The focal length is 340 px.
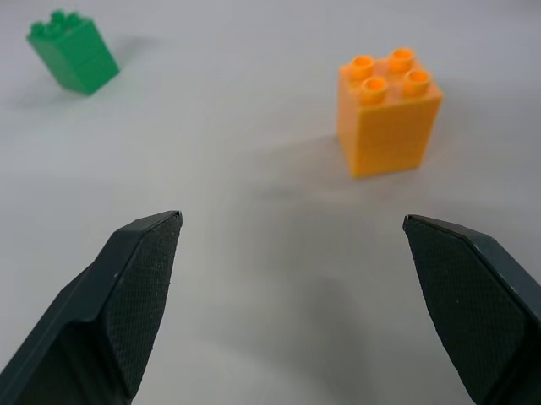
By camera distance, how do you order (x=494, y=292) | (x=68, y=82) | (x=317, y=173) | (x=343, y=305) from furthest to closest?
1. (x=68, y=82)
2. (x=317, y=173)
3. (x=343, y=305)
4. (x=494, y=292)

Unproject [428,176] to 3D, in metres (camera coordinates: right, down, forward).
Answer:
(0.071, -0.012, 0.149)

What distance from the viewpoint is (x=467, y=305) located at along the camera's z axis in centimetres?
7.1

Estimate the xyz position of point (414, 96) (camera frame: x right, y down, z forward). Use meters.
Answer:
(0.056, -0.042, 0.130)

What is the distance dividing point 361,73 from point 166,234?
0.106 meters

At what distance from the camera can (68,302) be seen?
0.059 m

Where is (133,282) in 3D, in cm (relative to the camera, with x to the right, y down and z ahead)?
(-2.8, 1.6, 6.7)

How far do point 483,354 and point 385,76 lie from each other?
113mm

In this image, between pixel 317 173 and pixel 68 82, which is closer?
pixel 317 173

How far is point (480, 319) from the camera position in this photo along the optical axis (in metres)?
0.067

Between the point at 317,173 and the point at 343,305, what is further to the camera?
the point at 317,173

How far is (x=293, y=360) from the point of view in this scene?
109mm

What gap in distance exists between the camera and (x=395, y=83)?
0.136 metres

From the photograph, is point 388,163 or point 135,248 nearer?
point 135,248

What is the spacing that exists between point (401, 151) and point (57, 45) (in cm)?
21.9

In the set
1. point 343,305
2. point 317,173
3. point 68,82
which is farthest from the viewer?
point 68,82

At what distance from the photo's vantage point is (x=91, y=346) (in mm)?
58

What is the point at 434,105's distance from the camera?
0.131 metres

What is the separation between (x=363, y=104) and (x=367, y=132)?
13mm

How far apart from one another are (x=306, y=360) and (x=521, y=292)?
6.8 cm

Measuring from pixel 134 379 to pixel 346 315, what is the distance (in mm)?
70

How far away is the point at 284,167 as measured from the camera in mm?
165

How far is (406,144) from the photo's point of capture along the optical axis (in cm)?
14.5
